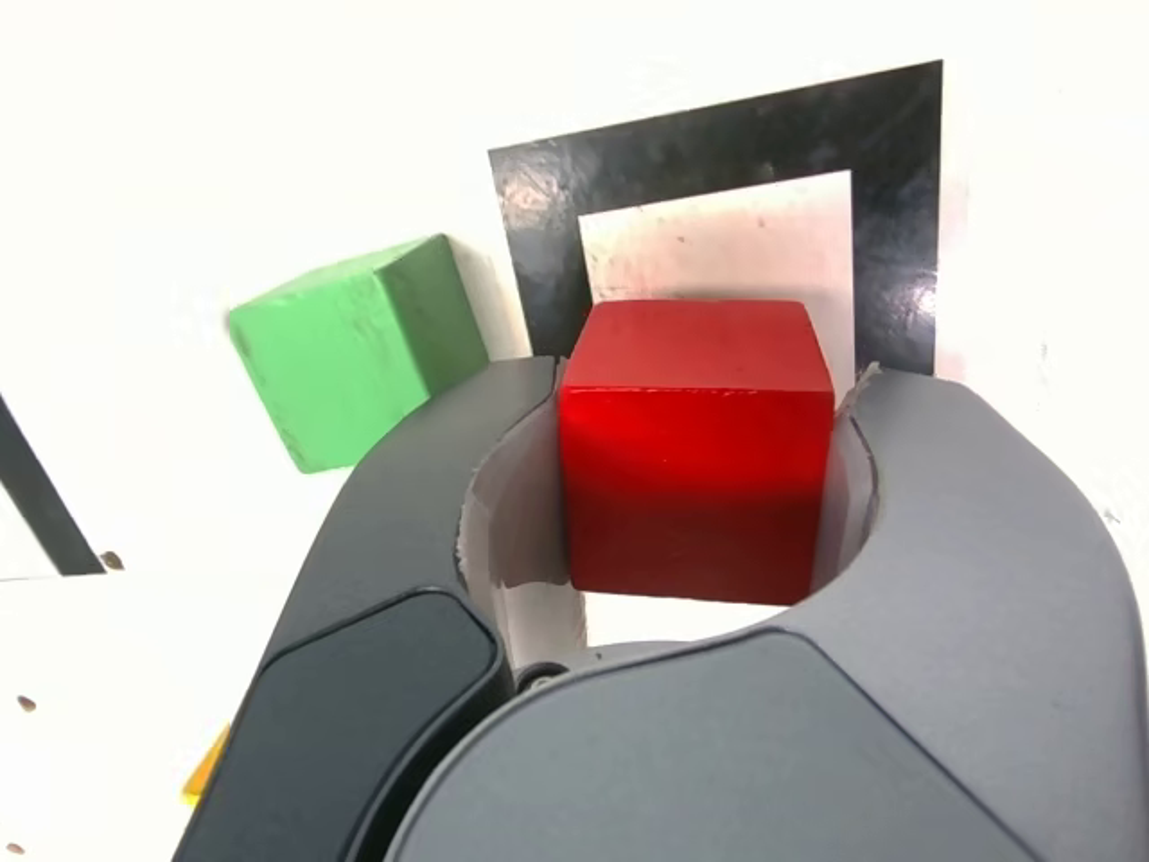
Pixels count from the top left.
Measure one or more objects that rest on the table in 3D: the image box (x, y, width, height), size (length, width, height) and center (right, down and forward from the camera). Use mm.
- green cube: [230, 235, 258, 237], [40, 40, 41], [-47, -21, 166] mm

